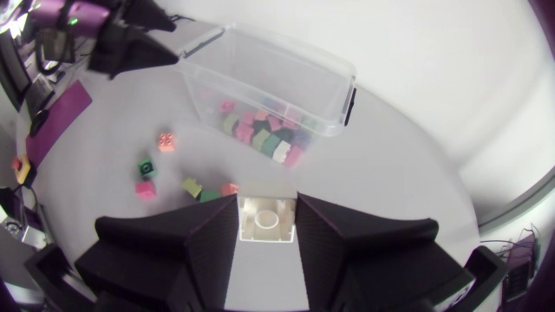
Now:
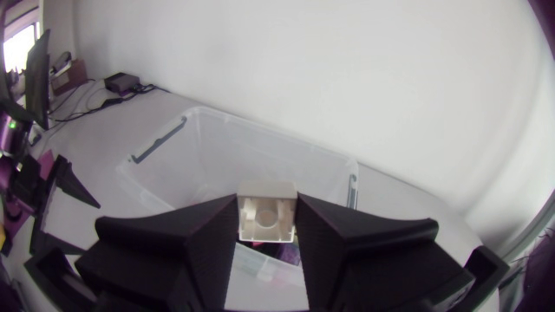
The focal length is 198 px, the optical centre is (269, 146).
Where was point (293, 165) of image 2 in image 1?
[307, 69]
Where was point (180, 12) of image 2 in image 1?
out of view
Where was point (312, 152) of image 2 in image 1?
[323, 59]
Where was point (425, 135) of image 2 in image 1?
[424, 77]
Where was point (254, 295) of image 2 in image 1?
[267, 175]
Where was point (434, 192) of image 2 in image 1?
[430, 134]
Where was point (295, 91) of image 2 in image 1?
[313, 21]
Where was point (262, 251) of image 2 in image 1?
[277, 135]
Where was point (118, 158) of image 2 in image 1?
[150, 72]
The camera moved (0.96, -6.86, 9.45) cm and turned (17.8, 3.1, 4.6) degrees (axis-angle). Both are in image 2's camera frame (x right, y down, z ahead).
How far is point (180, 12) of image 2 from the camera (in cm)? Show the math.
Same point in image 1: out of view, so can't triangulate
Estimated depth ≈ 52.4 cm
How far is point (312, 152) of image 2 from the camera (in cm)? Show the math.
Same point in image 1: (323, 59)
Lens distortion: too large to triangulate
Estimated depth ≈ 28.2 cm
